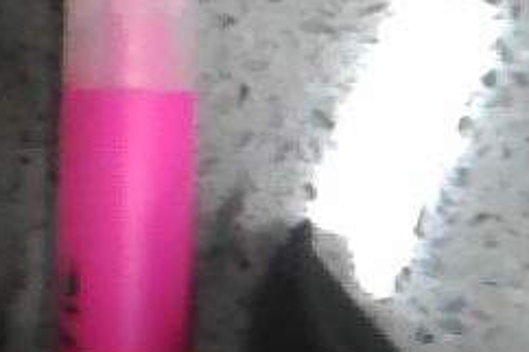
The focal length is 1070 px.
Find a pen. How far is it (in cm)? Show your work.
Position in the image: (121, 283)
Endpoints: (60, 178), (191, 181)
Size in pixels = √((191 − 60)² + (181 − 178)²) = 131 px
Real size ≈ 1.4 cm
Depth = focal length × real size / size in pixels = 1070 × 1.4 / 131 = 11.4 cm
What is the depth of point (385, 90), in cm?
12.9
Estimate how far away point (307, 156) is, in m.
0.129
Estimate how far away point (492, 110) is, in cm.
12.9
